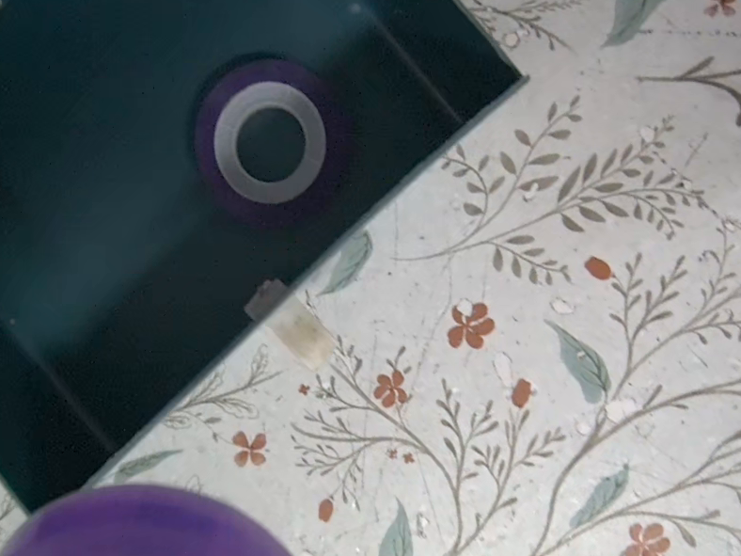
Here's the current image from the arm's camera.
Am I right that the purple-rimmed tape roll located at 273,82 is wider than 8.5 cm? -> nope
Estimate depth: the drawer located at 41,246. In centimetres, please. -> 24.2 cm
